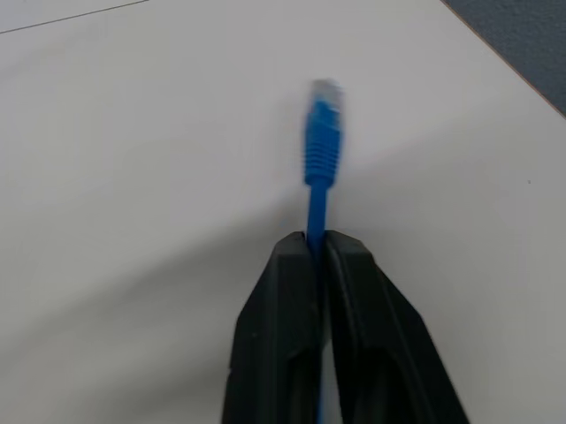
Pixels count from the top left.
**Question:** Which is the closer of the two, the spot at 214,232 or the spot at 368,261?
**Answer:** The spot at 368,261.

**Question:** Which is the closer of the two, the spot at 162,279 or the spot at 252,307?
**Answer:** The spot at 252,307.

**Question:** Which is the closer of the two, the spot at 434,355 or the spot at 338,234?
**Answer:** The spot at 434,355.

